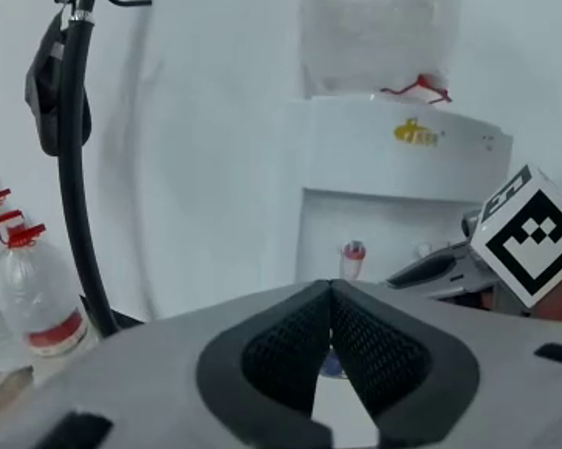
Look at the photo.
- range to pixel x=276, y=276: 32.0 cm
- viewer distance to pixel x=531, y=149: 40.6 cm
- pixel x=418, y=188 to pixel x=157, y=248 straight line: 72.7 cm
- distance from camera to pixel x=493, y=242: 11.6 cm
- pixel x=418, y=188 camera depth: 23.5 cm
